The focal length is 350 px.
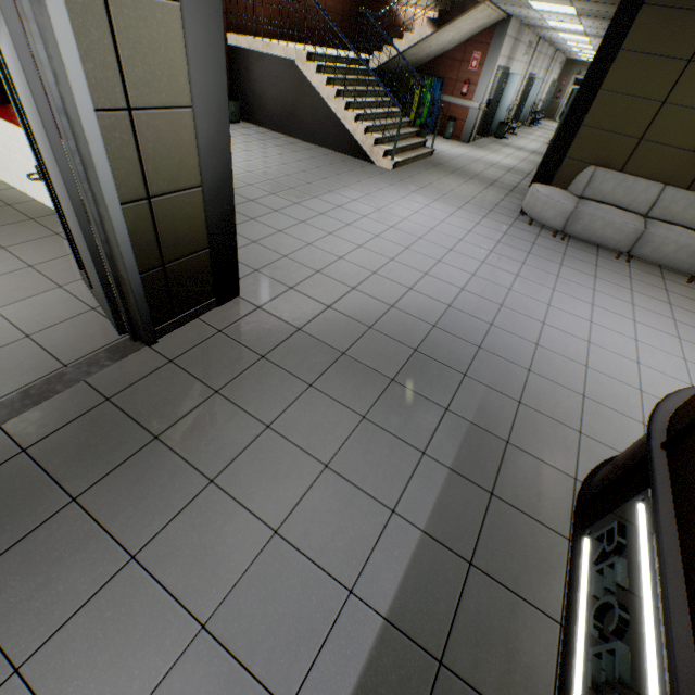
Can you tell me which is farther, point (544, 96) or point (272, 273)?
point (544, 96)

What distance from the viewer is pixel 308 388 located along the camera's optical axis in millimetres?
2762

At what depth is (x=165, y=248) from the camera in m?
2.60

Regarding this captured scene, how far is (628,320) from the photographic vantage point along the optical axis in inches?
173

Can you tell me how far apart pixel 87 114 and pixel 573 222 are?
266 inches

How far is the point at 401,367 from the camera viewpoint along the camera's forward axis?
310cm

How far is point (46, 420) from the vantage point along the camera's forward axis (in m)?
2.22

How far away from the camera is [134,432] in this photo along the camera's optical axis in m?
2.26

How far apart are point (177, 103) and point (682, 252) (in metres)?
7.08

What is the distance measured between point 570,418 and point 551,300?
2088mm

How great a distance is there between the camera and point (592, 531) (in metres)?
2.02

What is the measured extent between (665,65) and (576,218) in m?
2.28

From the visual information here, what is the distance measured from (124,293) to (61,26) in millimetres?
1487

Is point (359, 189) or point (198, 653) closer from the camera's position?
point (198, 653)

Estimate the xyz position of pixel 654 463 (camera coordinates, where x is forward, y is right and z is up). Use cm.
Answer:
(172, 152, -57)

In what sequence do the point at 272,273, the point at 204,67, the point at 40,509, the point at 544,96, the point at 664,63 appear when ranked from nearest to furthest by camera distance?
the point at 40,509 < the point at 204,67 < the point at 272,273 < the point at 664,63 < the point at 544,96

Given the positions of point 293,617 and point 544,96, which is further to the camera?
point 544,96

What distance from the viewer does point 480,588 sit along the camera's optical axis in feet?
6.20

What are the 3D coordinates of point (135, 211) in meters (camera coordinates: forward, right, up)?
(2.29, -1.40, 0.90)

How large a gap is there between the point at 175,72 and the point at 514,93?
57.7 ft

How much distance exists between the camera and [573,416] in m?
2.98

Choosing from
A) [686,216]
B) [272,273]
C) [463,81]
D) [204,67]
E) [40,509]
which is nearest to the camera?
[40,509]

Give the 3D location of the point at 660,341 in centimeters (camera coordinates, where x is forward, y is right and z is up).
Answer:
(413, 372, 7)
